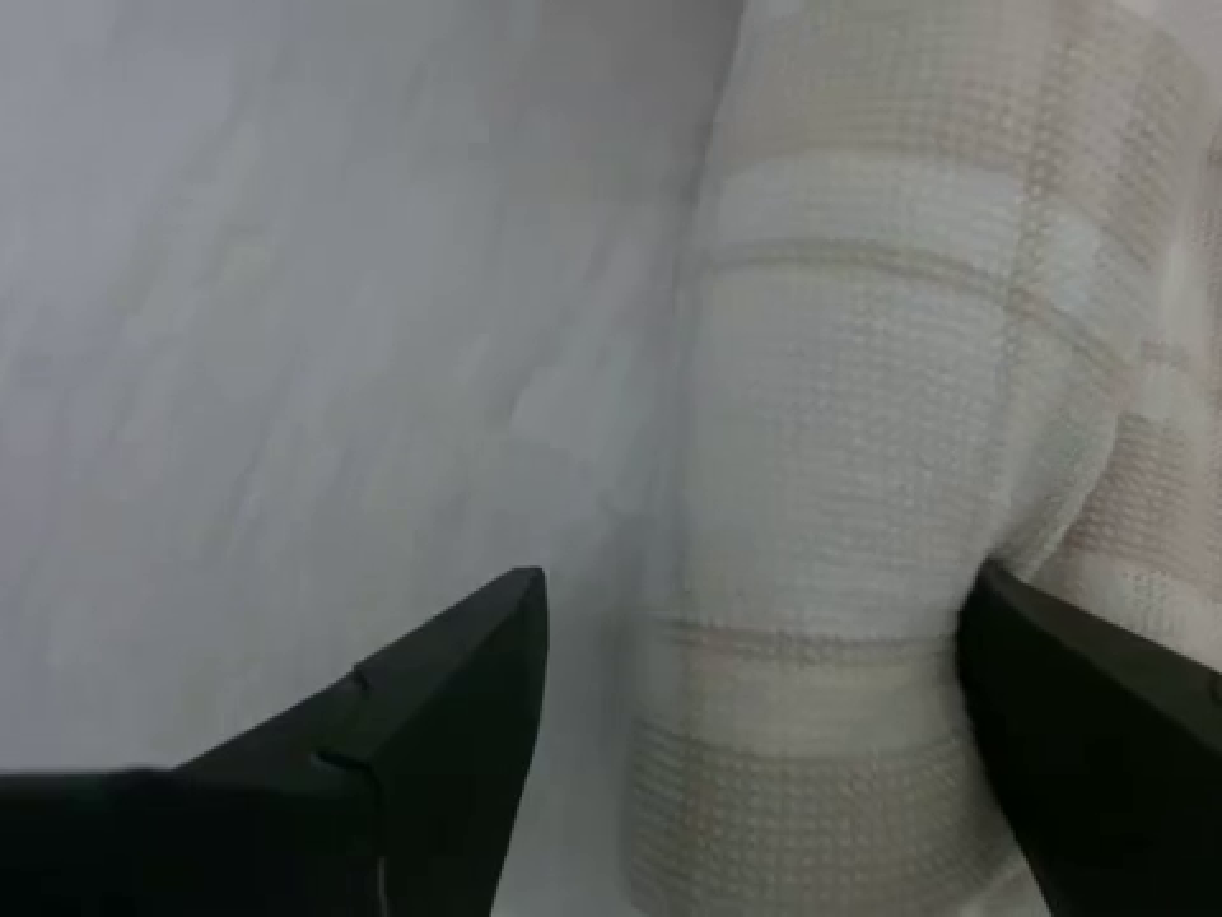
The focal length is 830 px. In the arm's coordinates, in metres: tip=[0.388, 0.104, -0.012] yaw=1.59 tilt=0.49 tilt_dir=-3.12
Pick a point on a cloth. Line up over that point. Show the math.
Cloth: at (1088, 263)
Spot straight below the gripper: (758, 604)
Error right in the image ~ 0.040 m
Error up in the image ~ 0.041 m
Image right, in the arm's axes = (cos(yaw), sin(yaw)) = (cos(1.59), sin(1.59)) = (-0.019, 1.000)
Image up, in the arm's axes = (-sin(yaw), cos(yaw)) = (-1.000, -0.019)
Move = error right * image right + error up * image up = 0.040 * (-0.019, 1.000) + 0.041 * (-1.000, -0.019) = (-0.042, 0.039) m
Goal = tip + move = (0.388, 0.104) + (-0.042, 0.039) = (0.346, 0.143) m
Length of the move = sqrt((-0.042)**2 + 0.039**2) = 0.057 m
Already lined up (within 0.02 m)? 0.057 >= 0.02, so no
